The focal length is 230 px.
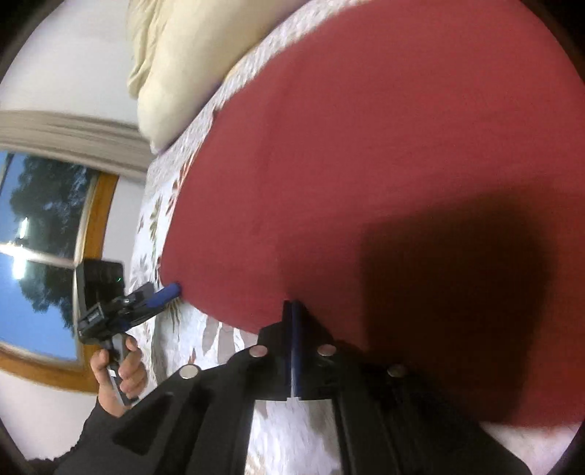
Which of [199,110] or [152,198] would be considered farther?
[152,198]

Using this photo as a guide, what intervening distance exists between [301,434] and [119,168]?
148.6 centimetres

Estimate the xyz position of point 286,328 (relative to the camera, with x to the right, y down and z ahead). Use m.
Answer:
(-0.003, 0.036, 0.098)

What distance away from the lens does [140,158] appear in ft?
3.485

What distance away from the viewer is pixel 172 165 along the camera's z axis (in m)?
0.533

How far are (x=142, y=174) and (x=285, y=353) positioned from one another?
144.2cm

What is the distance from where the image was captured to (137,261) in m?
0.611

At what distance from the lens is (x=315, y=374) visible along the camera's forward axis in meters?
0.072

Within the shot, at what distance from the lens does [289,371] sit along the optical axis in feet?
0.250

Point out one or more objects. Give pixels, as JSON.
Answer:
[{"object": "red cloth", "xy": [366, 154]}, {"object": "window", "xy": [40, 249]}]

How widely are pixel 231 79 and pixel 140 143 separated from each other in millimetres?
1151

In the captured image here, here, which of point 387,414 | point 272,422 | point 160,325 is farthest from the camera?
point 160,325

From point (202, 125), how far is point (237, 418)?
499mm

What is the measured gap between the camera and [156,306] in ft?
0.746

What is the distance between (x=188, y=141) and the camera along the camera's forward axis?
46.6 centimetres

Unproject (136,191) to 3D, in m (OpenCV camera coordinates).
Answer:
(-1.016, -0.379, 1.172)

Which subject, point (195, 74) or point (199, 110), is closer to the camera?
point (195, 74)

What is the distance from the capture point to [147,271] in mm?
514
